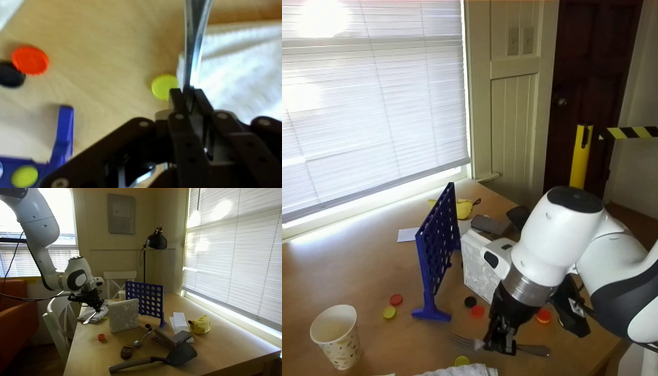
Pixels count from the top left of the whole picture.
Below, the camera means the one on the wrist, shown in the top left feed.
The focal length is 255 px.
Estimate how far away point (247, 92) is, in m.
0.233
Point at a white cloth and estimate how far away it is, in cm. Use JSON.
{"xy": [265, 79], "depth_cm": 22.2}
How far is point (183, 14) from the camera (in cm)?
20.6
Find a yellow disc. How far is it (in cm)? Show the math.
Location: (163, 86)
Edges: (151, 87), (177, 87)
Span in the image = 177 - 151 = 26 px
True span ≈ 2.7 cm
Distance from the camera = focal length × true span / span in the image = 255 × 2.7 / 26 = 26.5 cm
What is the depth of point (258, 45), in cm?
20.5
